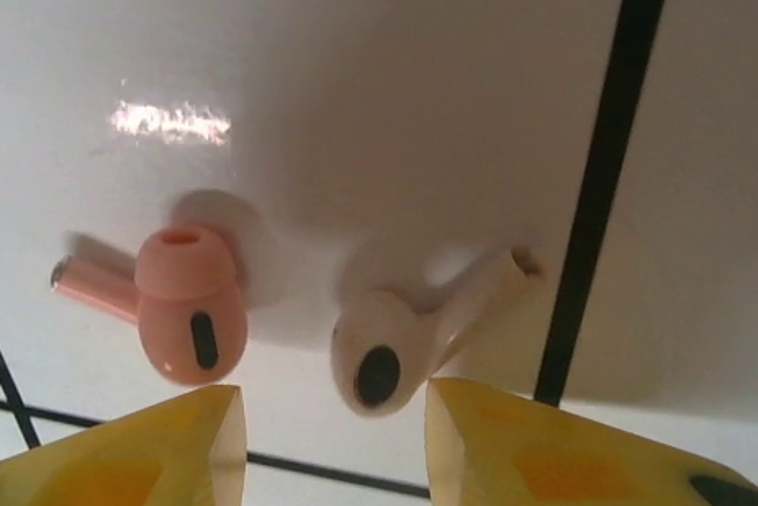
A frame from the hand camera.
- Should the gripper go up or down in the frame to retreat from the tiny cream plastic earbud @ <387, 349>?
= down
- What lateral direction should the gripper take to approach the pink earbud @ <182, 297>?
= left
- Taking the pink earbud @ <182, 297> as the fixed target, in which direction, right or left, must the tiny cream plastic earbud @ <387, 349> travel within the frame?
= left
